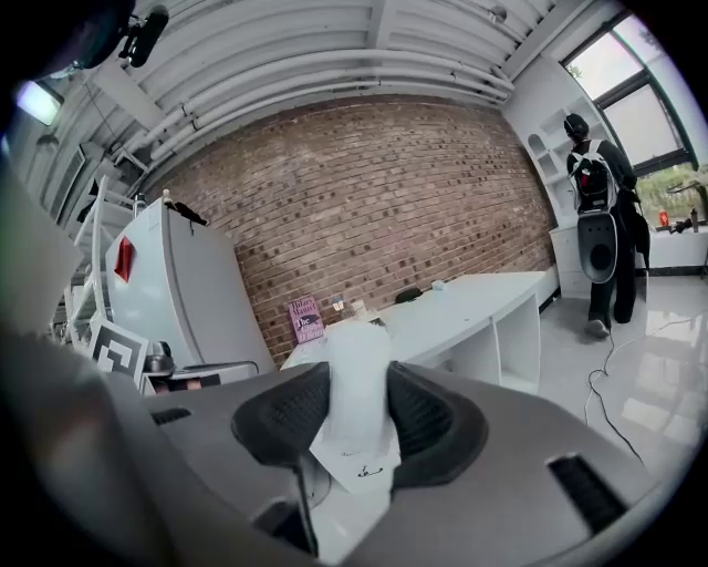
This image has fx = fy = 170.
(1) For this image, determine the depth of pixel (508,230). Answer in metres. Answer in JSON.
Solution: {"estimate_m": 1.182}
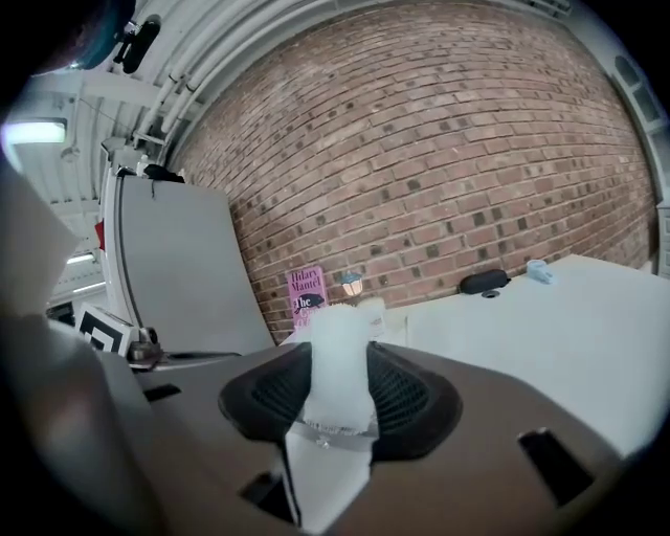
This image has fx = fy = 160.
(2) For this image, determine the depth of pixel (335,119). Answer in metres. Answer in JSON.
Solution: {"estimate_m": 0.501}
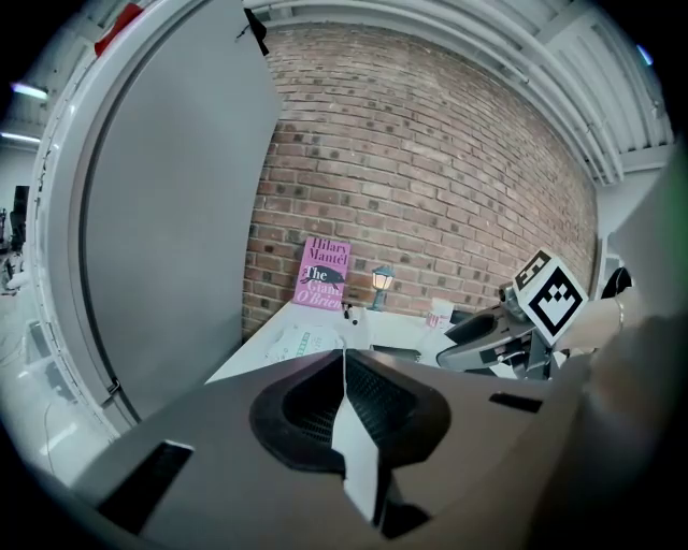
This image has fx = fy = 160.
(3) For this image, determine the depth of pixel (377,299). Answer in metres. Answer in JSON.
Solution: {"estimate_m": 0.558}
